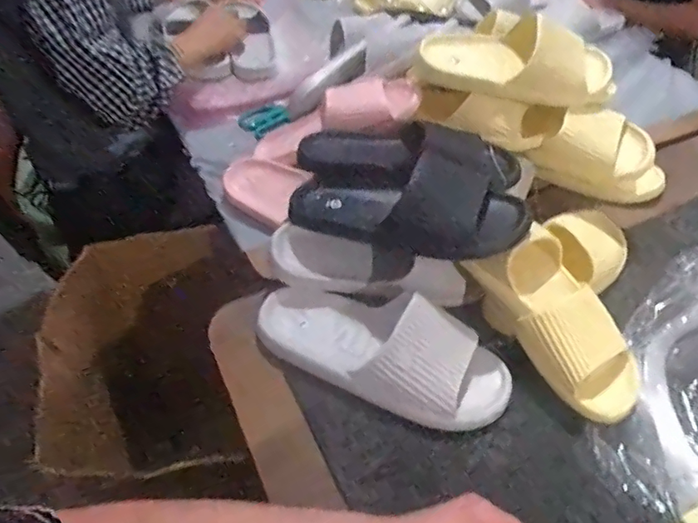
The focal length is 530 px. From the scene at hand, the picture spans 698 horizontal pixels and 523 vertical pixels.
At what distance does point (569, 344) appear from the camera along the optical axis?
0.545 meters

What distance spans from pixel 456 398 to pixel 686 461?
24.4cm

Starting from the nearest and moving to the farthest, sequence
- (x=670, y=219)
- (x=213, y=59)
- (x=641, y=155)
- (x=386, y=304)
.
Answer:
(x=386, y=304) → (x=641, y=155) → (x=670, y=219) → (x=213, y=59)

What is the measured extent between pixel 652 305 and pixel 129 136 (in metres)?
0.773

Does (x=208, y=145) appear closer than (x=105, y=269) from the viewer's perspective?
No

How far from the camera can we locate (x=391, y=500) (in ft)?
1.668

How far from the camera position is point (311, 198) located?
63.0 centimetres

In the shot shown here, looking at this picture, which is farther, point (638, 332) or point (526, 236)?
point (638, 332)

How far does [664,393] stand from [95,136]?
0.848 metres

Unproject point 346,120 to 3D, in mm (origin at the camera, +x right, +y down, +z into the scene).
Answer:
(-4, -183, 689)

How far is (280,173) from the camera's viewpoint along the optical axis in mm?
742

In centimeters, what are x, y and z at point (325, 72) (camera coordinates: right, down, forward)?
(-3.7, -29.7, 83.1)

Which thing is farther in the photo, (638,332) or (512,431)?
(638,332)

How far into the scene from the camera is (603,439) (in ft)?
1.808

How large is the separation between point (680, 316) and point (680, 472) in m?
0.190

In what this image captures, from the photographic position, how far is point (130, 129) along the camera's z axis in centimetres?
78.7

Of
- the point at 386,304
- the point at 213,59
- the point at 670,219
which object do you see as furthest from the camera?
the point at 213,59

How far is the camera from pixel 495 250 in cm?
55.4

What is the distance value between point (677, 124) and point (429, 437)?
74.9 centimetres

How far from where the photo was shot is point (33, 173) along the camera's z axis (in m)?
0.993

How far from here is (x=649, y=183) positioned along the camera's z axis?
0.790 metres

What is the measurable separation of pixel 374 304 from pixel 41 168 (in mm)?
726

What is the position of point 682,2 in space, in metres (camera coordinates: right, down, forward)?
(0.758, -0.590, 1.203)
